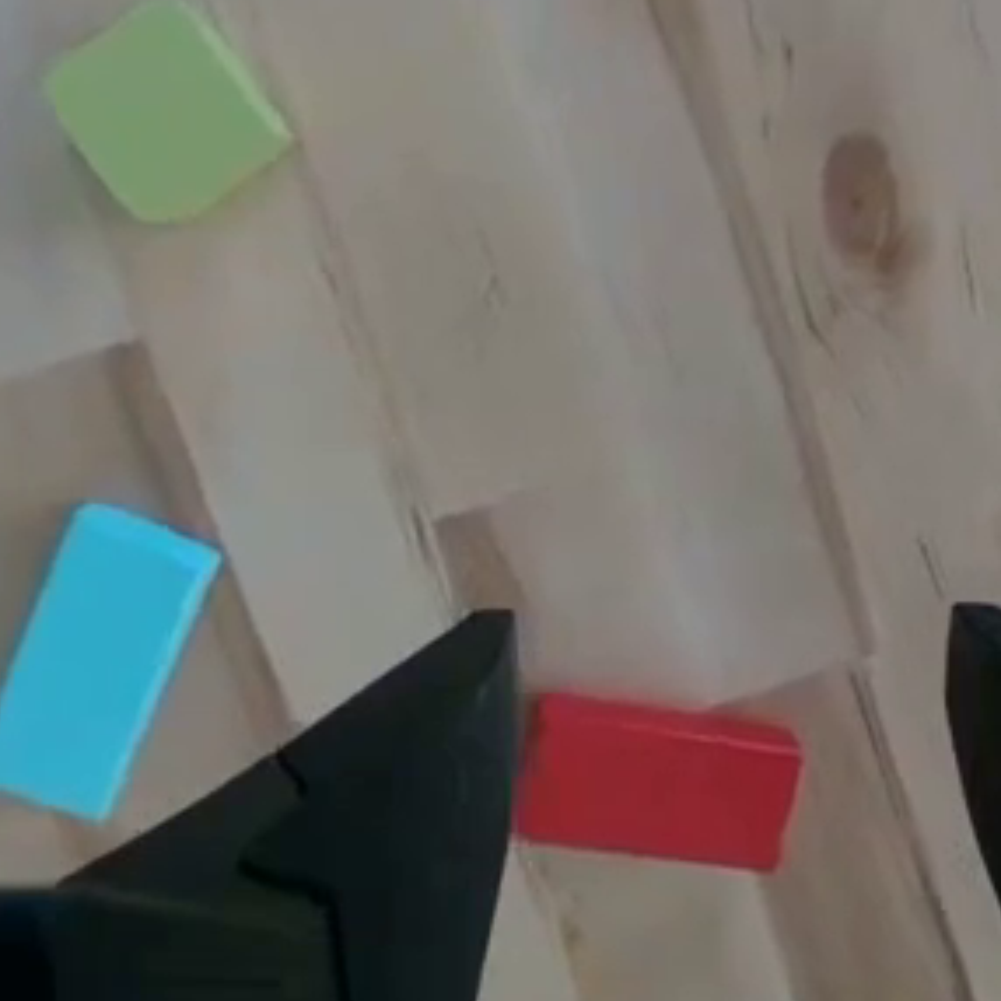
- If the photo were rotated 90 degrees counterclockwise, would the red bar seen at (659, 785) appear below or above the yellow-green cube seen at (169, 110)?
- above
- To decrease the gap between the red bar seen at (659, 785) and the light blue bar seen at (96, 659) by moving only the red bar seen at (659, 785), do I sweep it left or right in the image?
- left
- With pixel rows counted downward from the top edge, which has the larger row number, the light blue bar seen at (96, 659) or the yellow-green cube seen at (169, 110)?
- the light blue bar
